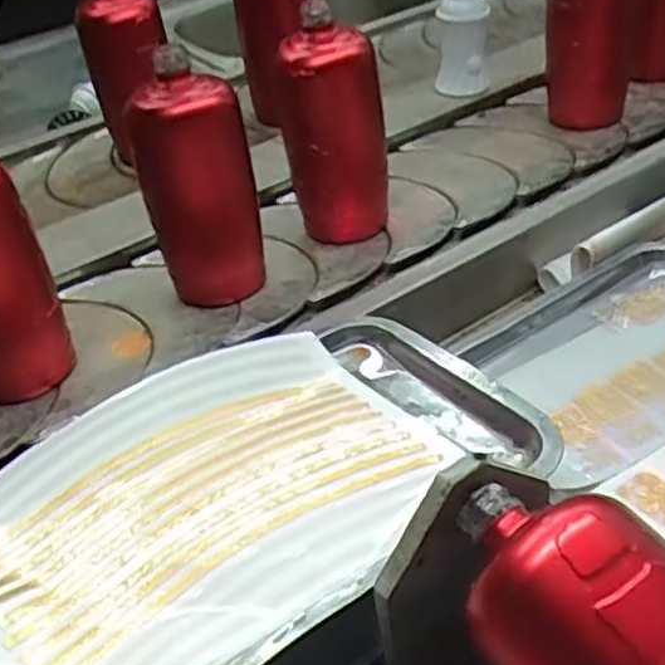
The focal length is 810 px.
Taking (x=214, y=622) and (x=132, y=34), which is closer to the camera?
(x=214, y=622)

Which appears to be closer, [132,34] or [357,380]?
[357,380]

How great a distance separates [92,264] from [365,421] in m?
0.351

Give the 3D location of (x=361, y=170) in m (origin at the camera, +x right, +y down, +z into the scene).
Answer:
(0.024, -0.135, 0.677)

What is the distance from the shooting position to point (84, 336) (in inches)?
25.11

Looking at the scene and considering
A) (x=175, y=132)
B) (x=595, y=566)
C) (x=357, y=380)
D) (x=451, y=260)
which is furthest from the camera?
(x=451, y=260)

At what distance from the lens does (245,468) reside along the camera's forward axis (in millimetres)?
465

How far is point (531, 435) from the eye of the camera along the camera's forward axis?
440mm

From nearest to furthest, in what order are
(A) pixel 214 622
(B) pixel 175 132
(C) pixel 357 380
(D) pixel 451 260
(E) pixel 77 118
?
(A) pixel 214 622, (C) pixel 357 380, (B) pixel 175 132, (D) pixel 451 260, (E) pixel 77 118

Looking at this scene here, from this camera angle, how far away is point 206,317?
0.636 m

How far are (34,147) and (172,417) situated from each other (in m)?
0.596

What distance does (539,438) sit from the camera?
17.07 inches

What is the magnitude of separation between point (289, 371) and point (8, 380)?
0.206 m

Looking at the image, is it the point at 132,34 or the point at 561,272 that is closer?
the point at 561,272

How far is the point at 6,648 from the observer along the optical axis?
0.371 meters

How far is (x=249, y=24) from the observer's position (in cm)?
91.7

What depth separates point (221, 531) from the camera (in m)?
0.425

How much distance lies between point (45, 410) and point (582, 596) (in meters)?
0.418

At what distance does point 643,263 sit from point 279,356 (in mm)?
314

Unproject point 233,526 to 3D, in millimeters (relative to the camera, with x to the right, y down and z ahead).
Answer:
(-53, 103, 426)

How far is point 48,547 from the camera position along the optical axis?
0.426m

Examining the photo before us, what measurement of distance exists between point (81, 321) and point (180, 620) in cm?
34.7

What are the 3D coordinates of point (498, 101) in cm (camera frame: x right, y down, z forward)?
(19.2, -26.7, 93.9)
